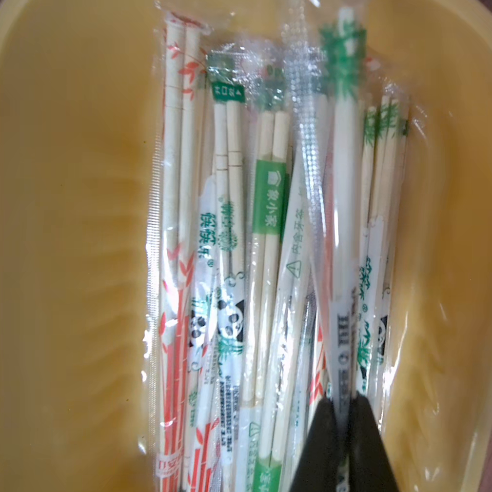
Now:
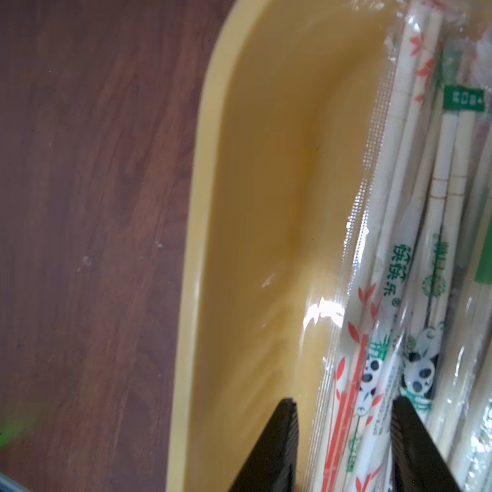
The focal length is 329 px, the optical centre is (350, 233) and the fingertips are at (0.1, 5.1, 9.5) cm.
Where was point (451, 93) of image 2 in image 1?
[214, 88]
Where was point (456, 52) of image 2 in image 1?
[216, 58]
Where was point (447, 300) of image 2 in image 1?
[243, 253]
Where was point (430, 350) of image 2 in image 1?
[234, 297]
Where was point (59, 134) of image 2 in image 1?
out of view
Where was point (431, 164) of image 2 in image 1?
[213, 144]
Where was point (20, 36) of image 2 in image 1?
out of view
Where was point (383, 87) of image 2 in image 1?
[161, 84]
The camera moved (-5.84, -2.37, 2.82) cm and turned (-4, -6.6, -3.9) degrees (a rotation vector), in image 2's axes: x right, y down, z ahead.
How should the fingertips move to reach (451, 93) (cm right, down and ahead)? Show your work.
Match in image 1: (214, 88)
Lens distortion: small
Corrected for the turn = (214, 88) rotated by (4, 6.6, 3.9) degrees = (263, 58)
Parallax in x = 263 - 451 = -188 px
Pixels from centre = 263 - 350 = -87 px
Depth = (focal length × move right - pixels from centre × move ahead) / parallax = (329 × (-5.84) - (-87) × 2.82) / (-188) = (-1921.36 - (-245.34)) / (-188) = -1676.02 / (-188) = 8.9 cm
Right of the camera ≈ 2.7 cm
Down from the camera ≈ -3.5 cm
From the fingertips = (right, down, depth) - fingertips = (2.7, -3.5, 8.9) - (0.1, 5.1, 9.5) = (2.6, -8.6, -0.6) cm
Between the fingers? no
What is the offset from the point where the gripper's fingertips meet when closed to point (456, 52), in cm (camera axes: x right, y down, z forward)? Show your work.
Match in image 1: (216, 58)
Lens distortion: small
Corrected for the turn = (216, 58) rotated by (4, 6.6, 3.9) degrees = (267, 27)
Parallax in x = 267 - 456 = -189 px
Pixels from centre = 267 - 350 = -83 px
Depth = (focal length × move right - pixels from centre × move ahead) / parallax = (329 × (-5.84) - (-83) × 2.82) / (-189) = (-1921.36 - (-234.06)) / (-189) = -1687.3 / (-189) = 8.9 cm
Right of the camera ≈ 2.9 cm
Down from the camera ≈ -4.6 cm
From the fingertips = (right, down, depth) - fingertips = (2.9, -4.6, 8.9) - (0.1, 5.1, 9.5) = (2.8, -9.7, -0.6) cm
Between the fingers? no
